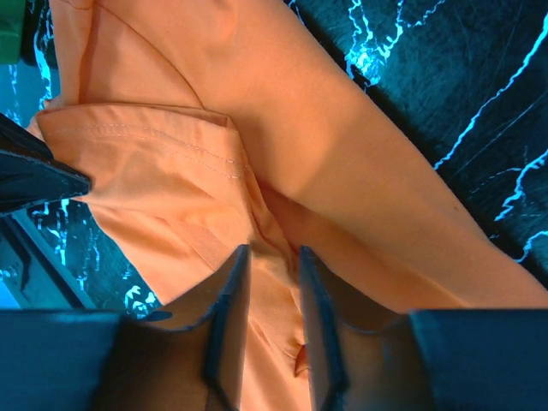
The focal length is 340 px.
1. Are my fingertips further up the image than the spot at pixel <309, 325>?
Yes.
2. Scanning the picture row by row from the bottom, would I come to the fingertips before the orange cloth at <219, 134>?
Yes.
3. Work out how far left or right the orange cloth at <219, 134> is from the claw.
About 2.5 cm left, I think.
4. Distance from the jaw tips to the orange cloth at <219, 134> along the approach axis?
Roughly 4.8 cm ahead of the tips.
